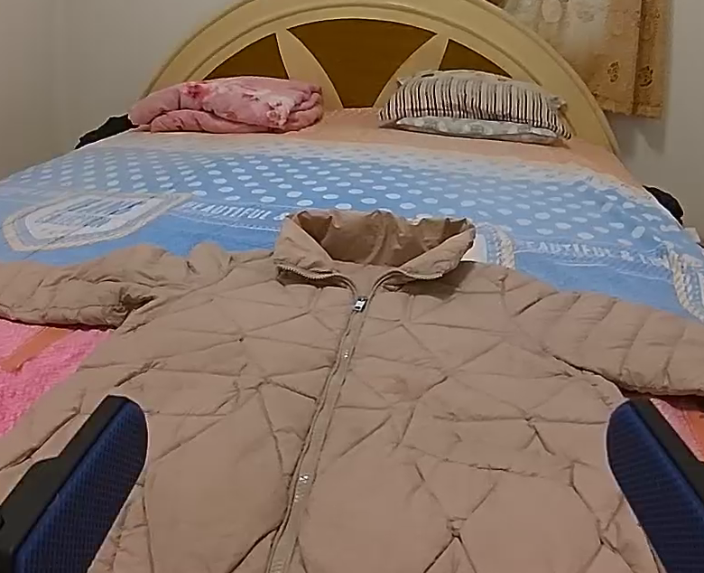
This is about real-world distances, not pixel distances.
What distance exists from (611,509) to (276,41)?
205.1cm

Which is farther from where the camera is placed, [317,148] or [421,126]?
[421,126]

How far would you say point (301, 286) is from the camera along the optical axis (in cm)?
66.2

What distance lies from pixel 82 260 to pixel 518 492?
0.620 metres

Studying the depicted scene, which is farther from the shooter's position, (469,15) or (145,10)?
(145,10)

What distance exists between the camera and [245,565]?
293mm

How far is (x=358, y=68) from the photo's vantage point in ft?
6.465

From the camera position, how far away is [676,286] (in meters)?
0.727

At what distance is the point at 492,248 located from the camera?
2.721ft

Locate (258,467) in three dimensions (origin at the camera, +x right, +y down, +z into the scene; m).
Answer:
(-0.063, 0.121, 0.355)

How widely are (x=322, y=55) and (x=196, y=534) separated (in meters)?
1.962

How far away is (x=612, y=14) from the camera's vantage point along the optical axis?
168.6 cm

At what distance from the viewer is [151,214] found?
92.5 centimetres

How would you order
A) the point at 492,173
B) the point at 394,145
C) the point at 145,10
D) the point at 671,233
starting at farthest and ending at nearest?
1. the point at 145,10
2. the point at 394,145
3. the point at 492,173
4. the point at 671,233

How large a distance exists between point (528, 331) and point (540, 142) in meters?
1.214

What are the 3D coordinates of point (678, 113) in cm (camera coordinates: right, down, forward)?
(126.2, -64.9, 180.3)

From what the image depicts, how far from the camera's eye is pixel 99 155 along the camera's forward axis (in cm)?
135.7

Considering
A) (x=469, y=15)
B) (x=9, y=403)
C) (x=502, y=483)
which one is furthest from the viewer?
(x=469, y=15)

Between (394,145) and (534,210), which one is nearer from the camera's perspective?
(534,210)

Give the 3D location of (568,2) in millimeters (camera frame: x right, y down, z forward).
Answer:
(788, -1028, 1724)

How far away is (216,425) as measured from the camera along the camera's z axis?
388 millimetres

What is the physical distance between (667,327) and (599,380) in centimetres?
13.8

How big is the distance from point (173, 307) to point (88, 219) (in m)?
0.460
